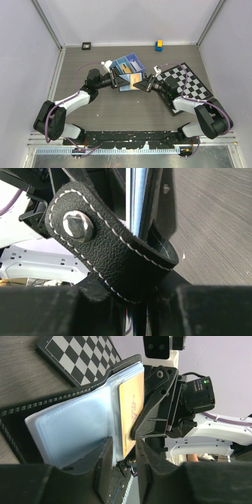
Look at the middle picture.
The range from the camera to the black cover at column 157, row 175 is 9.4 cm.
To line the gripper up with the black cover at column 157, row 175, it needs to move 0.9 cm to the right.
